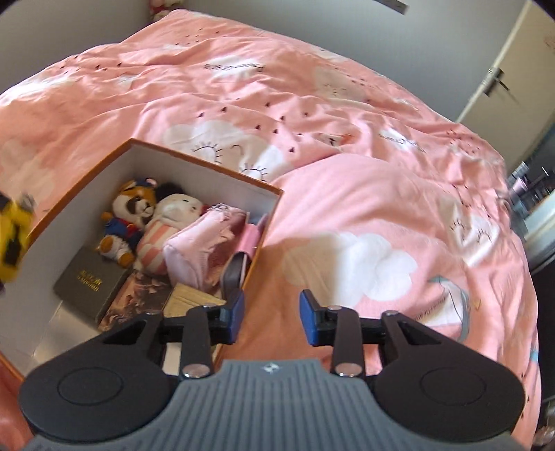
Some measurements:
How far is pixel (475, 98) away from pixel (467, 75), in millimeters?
~177 millimeters
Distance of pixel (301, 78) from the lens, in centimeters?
Pixel (301, 78) sits about 66.2 centimeters away.
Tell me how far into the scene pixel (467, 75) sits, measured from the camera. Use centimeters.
I'd estimate 119.5 centimeters.
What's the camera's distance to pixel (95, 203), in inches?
The camera is 10.3 inches from pixel (95, 203).
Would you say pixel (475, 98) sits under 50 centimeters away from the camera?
no
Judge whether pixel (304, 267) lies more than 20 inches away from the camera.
no
